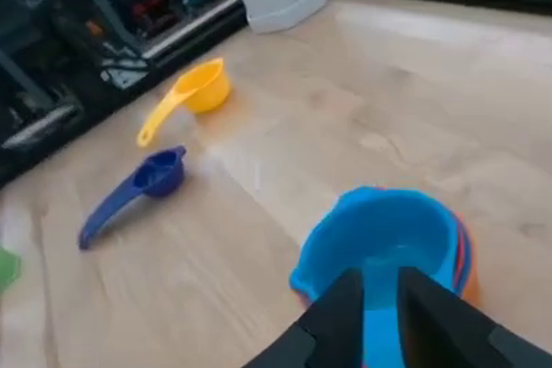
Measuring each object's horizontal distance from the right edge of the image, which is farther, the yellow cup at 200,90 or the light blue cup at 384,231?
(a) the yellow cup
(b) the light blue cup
(a) the yellow cup
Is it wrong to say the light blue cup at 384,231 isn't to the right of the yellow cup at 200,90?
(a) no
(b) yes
(b) yes
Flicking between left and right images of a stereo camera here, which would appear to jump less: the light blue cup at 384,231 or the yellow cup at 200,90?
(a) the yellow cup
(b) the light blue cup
(a) the yellow cup
